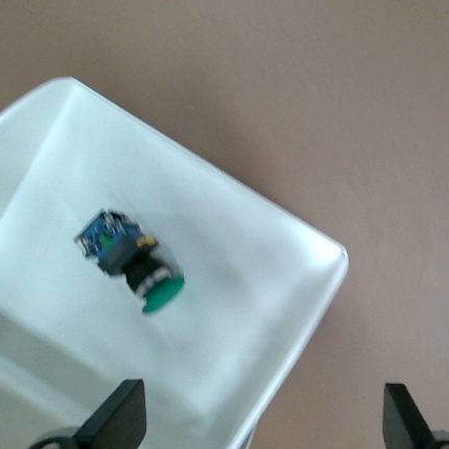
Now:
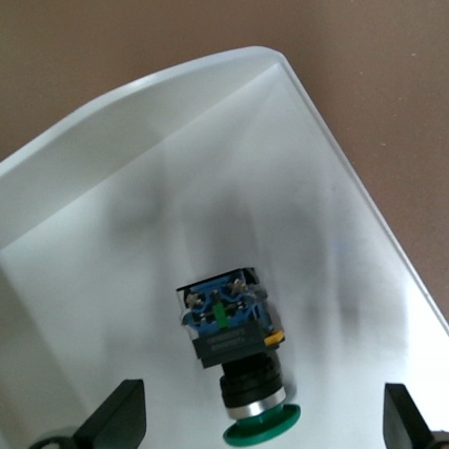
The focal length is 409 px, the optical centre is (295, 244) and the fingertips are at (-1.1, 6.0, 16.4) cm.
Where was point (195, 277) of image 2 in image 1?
[82, 229]
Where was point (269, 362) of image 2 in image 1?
[147, 255]
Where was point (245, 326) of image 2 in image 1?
[121, 241]
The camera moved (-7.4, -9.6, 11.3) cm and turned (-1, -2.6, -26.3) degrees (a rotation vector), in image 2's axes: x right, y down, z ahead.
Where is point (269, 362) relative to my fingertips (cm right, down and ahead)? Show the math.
Match in image 1: (147, 255)
Lens distortion: small
Without the rotation = (147, 255) rotated by (1, 2.6, 26.3) degrees = (179, 186)
Disparity in y = 186 − 362 = -176 px
Pixels from centre = 186 − 244 = -58 px
Depth = (focal length × move down − pixels from centre × move ahead) ÷ disparity = (409 × (-9.6) − (-58) × 11.3) ÷ (-176) = (-3926.4 − (-655.4)) ÷ (-176) = -3271 ÷ (-176) = 18.6 cm
Right of the camera = (x − centre x) × depth ÷ focal length = (269 − 295) × 18.6 ÷ 409 = -1.2 cm
Down from the camera = (y − centre y) × depth ÷ focal length = (362 − 244) × 18.6 ÷ 409 = 5.4 cm
Offset = (right, down, depth) − fingertips = (-1.2, 5.4, 18.6) − (-1.1, 6.0, 16.4) = (-0.1, -0.6, 2.2) cm
Between the fingers? no
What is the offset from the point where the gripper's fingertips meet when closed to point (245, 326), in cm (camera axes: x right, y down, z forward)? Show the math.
Match in image 1: (121, 241)
Lens distortion: small
Without the rotation = (121, 241) rotated by (1, 2.6, 26.3) degrees = (162, 163)
Disparity in y = 163 − 326 = -163 px
Pixels from centre = 163 − 244 = -81 px
Depth = (focal length × move down − pixels from centre × move ahead) ÷ disparity = (409 × (-9.6) − (-81) × 11.3) ÷ (-163) = (-3926.4 − (-915.3)) ÷ (-163) = -3011.1 ÷ (-163) = 18.5 cm
Right of the camera = (x − centre x) × depth ÷ focal length = (245 − 295) × 18.5 ÷ 409 = -2.3 cm
Down from the camera = (y − centre y) × depth ÷ focal length = (326 − 244) × 18.5 ÷ 409 = 3.7 cm
Offset = (right, down, depth) − fingertips = (-2.3, 3.7, 18.5) − (-1.1, 6.0, 16.4) = (-1.2, -2.3, 2.1) cm
Between the fingers? no
